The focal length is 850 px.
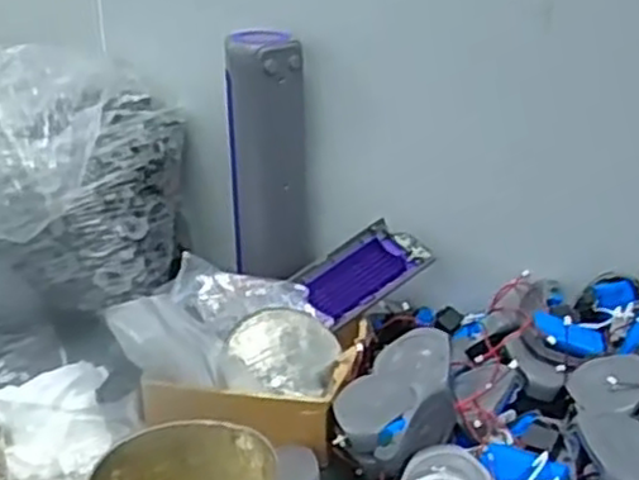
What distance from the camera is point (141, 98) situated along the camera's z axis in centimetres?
100.7

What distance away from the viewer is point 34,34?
1.55 metres

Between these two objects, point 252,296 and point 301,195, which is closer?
point 252,296

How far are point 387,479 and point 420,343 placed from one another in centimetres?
13.0

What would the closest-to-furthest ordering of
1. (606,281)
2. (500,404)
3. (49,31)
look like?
(500,404)
(606,281)
(49,31)

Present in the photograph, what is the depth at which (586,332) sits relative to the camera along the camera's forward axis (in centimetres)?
77.4

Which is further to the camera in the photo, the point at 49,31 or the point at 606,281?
the point at 49,31

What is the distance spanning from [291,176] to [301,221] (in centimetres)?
6.1

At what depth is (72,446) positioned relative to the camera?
0.75 meters

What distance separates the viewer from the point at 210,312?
0.84 metres

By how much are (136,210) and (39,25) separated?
0.77m

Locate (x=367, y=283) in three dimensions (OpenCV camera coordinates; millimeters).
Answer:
(49, 44, 863)

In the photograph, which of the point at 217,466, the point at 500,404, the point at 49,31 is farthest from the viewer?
the point at 49,31

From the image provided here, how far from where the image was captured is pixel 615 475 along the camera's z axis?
2.041 feet

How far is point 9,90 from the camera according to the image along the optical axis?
2.812ft

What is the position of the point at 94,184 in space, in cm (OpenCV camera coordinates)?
(-23.2, -5.7, 89.9)

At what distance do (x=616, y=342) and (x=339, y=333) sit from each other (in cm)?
26.0

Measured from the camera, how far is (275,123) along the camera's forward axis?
34.72 inches

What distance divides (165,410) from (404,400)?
0.21 m

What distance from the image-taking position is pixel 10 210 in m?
0.83

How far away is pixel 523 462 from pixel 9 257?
54.7 centimetres

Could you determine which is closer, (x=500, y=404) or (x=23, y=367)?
(x=500, y=404)

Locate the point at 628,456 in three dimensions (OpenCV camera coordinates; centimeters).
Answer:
(23.8, 16.7, 64.2)
